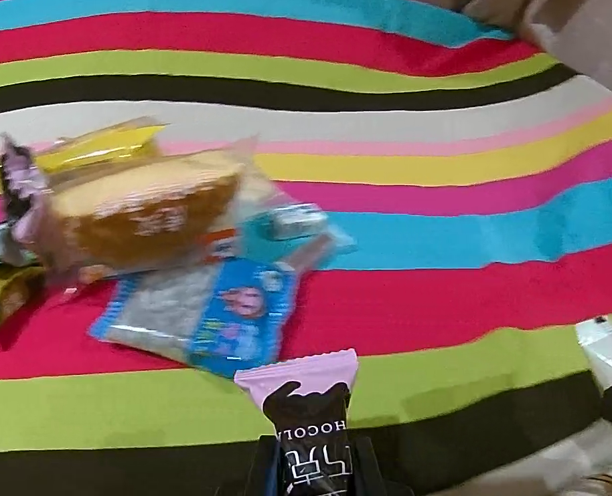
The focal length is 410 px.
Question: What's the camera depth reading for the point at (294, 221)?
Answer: 28.6 centimetres

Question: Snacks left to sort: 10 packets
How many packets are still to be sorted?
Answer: 10 packets

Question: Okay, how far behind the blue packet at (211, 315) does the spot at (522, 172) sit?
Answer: 17.9 centimetres

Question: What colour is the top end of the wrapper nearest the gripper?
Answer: The top end of that wrapper is light pink.

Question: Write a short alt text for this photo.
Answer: A gripper at the bottom of the view is by a small wrapped snack, with a pile of other packaged snacks nearby.

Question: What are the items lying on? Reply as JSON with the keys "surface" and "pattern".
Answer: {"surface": "cloth", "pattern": "multicoloured stripes"}

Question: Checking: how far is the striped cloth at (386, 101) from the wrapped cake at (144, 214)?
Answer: 36.5 centimetres

